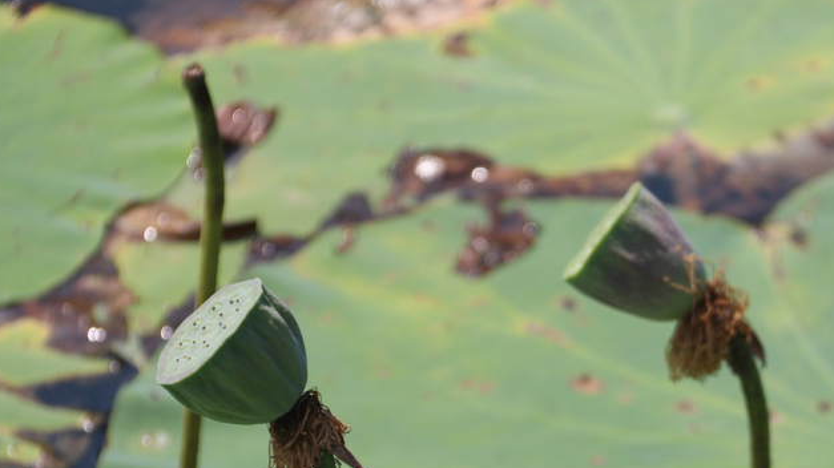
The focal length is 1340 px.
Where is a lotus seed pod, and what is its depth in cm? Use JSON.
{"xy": [236, 356], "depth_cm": 61.1}
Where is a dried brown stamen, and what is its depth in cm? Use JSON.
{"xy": [306, 450], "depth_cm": 65.9}
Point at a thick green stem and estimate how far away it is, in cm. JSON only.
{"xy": [205, 291], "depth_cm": 77.6}
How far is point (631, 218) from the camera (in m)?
0.692
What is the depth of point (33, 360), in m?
1.153
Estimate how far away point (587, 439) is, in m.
1.065
